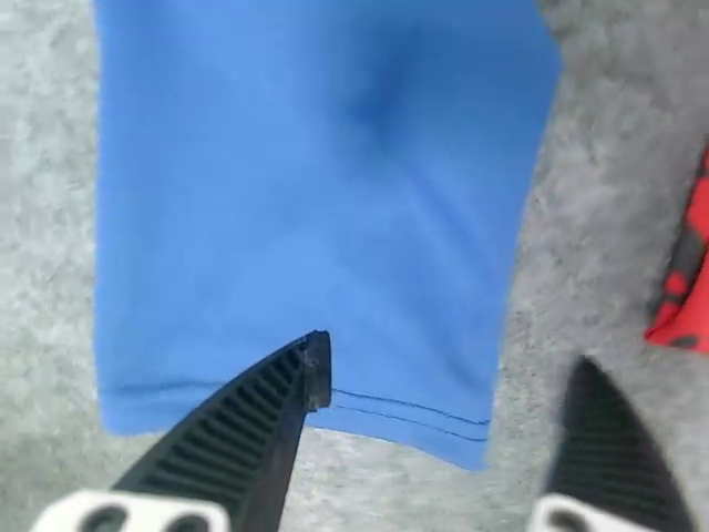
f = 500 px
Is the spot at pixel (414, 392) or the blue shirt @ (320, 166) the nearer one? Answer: the blue shirt @ (320, 166)
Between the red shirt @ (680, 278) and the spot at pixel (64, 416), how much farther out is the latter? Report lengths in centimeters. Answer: about 5.0 centimetres
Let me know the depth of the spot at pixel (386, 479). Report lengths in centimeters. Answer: about 23.6 centimetres
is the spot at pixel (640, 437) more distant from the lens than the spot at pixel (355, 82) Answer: no
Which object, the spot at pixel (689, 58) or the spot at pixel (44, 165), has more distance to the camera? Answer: the spot at pixel (44, 165)
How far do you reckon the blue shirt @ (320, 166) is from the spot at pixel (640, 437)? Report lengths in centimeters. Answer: about 13.5 centimetres
